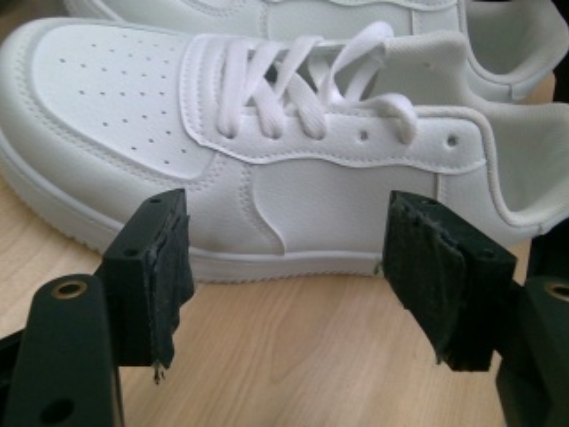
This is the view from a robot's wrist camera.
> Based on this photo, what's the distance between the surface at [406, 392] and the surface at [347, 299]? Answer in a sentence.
It comes to 0.054 metres.
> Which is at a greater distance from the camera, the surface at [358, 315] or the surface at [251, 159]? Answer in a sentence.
The surface at [358, 315] is farther.
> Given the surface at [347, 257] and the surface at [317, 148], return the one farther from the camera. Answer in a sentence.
The surface at [347, 257], it's more distant.
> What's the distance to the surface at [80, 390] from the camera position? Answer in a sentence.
The surface at [80, 390] sits about 0.046 metres away.
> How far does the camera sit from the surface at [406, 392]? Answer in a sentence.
Its depth is about 0.203 metres.
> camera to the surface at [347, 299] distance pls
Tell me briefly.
0.212 metres, roughly.
